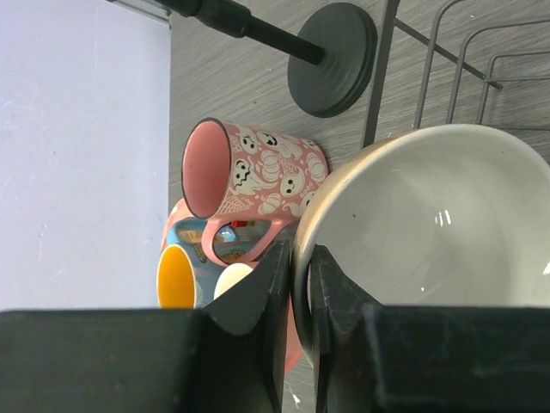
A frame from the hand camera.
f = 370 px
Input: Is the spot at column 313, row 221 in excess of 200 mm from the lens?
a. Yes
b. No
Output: b
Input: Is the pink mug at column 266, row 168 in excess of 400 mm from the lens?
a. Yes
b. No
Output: b
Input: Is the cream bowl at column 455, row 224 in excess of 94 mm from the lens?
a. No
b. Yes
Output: b
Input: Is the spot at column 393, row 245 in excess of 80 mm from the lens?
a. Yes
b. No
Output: a
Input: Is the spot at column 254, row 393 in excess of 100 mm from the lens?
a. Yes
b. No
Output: b
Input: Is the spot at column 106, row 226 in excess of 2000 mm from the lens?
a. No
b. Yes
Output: a
